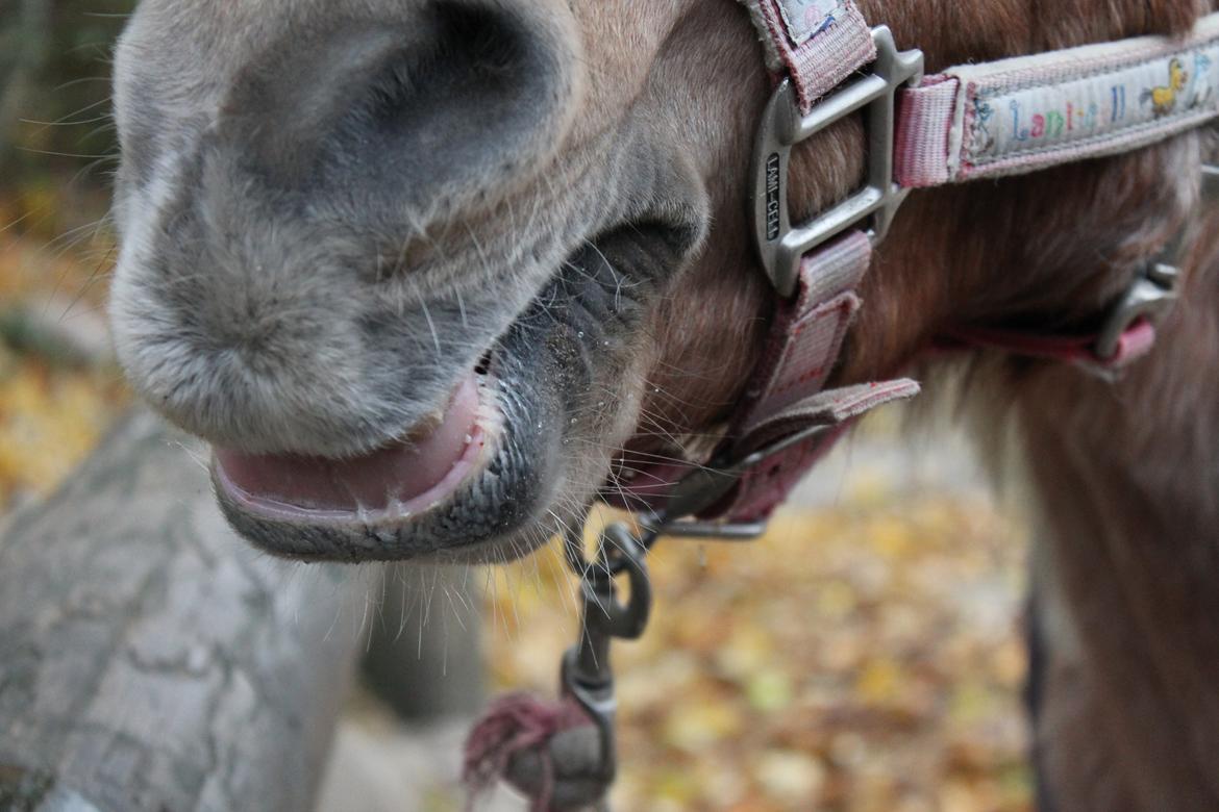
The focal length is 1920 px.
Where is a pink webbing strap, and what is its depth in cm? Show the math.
Position in the image: (788, 389)
Endpoints: (702, 516), (870, 244)
Apparent size = √((870 - 702)² + (516 - 244)²) = 320 px
Actual size ≈ 7.9 cm
Distance from the camera = focal length × actual size / apparent size = 1920 × 7.9 / 320 = 47.4 cm
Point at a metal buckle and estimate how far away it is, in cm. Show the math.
Position in the image: (802, 128)
Endpoints: (766, 272), (895, 43)
Apparent size = √((895 - 766)² + (272 - 43)²) = 263 px
Actual size ≈ 6.0 cm
Distance from the camera = focal length × actual size / apparent size = 1920 × 6.0 / 263 = 43.8 cm
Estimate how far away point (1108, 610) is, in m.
0.65
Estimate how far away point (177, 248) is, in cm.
36.8
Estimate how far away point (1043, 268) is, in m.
0.51
